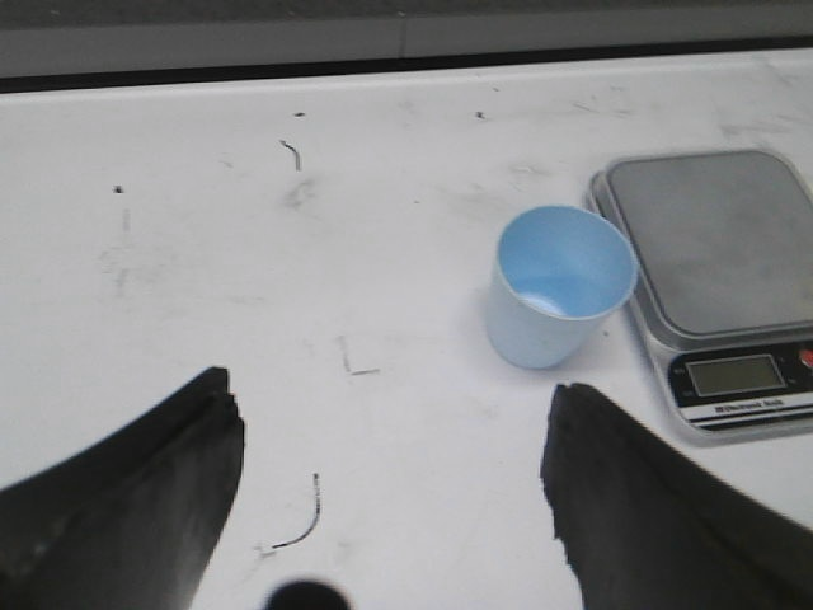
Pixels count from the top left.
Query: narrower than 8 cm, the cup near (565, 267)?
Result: no
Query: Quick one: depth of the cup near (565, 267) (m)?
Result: 0.391 m
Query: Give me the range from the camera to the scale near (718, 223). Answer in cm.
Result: 41.1 cm
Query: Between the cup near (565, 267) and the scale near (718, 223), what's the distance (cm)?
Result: 11.0 cm
